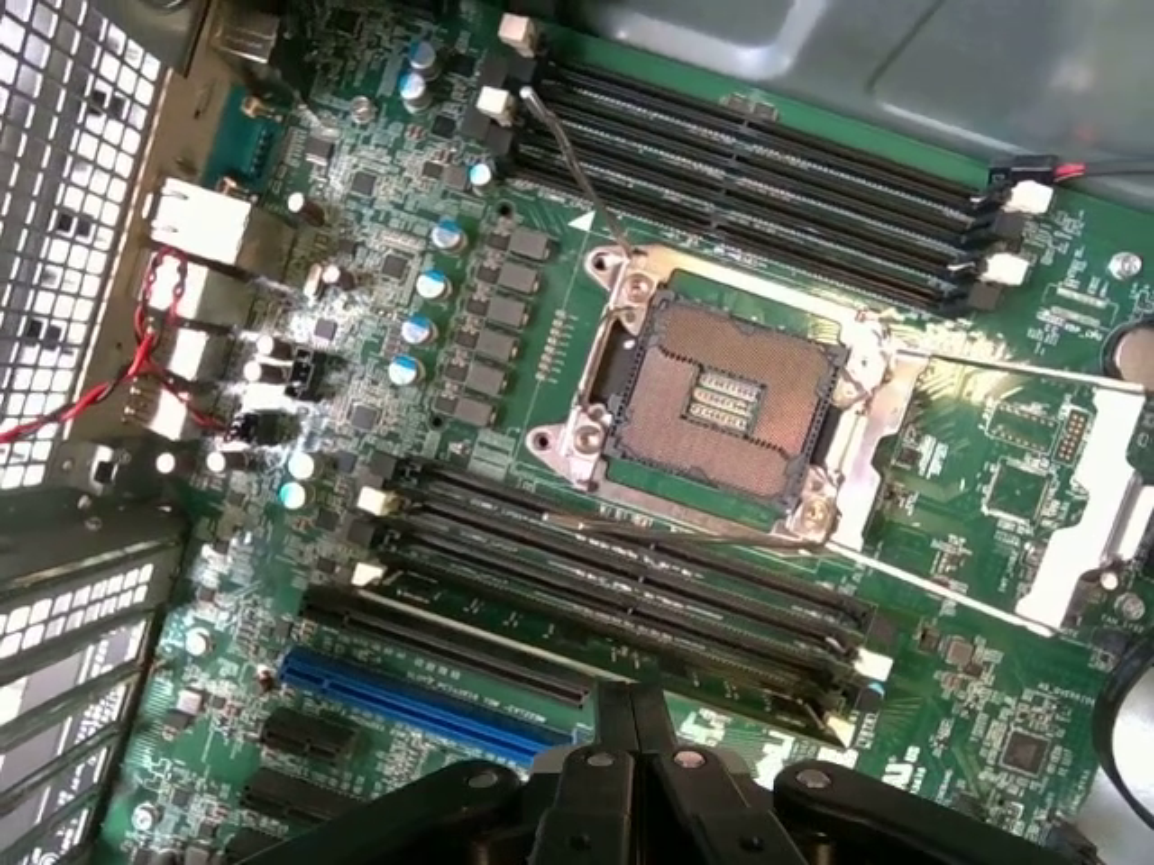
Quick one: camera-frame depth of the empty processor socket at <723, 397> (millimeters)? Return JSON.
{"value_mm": 213}
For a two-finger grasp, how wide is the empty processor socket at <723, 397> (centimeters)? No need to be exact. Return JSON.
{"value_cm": 6}
